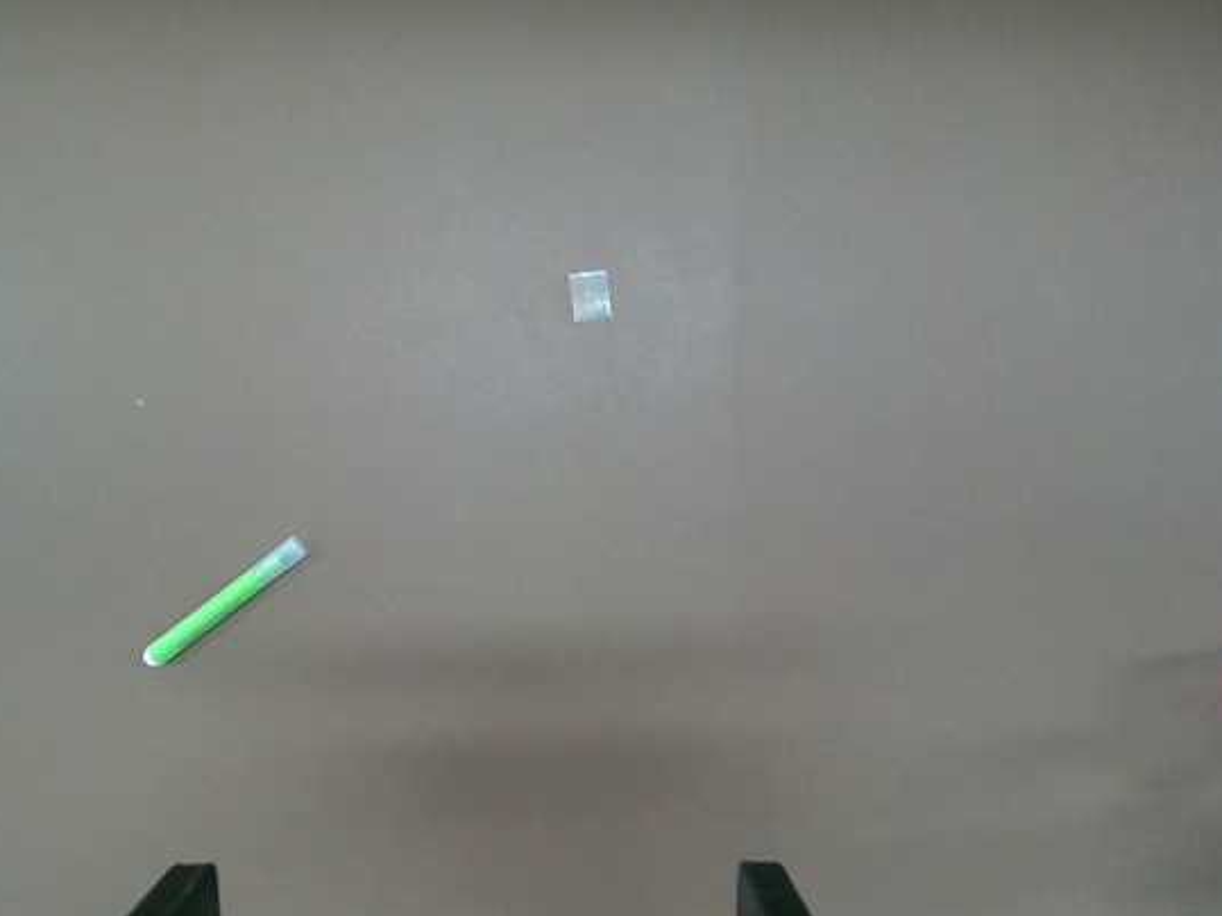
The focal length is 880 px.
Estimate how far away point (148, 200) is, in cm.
56.1
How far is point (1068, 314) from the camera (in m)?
0.55
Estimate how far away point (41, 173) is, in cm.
56.1
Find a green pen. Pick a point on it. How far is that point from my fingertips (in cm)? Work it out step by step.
Where the fingertips would meet: at (480, 881), depth ~ 16.4 cm
Green pen: at (223, 604), depth ~ 58.1 cm
Ahead = object depth - fingertip depth = 58.1 - 16.4 = 41.7 cm
Right of the fingertips ~ -19.6 cm
Down from the fingertips ~ -2.6 cm
Straight-line distance = sqrt(ahead**2 + right**2 + down**2) = sqrt(41.7**2 + (-19.6)**2 + (-2.6)**2) = 46.1 cm
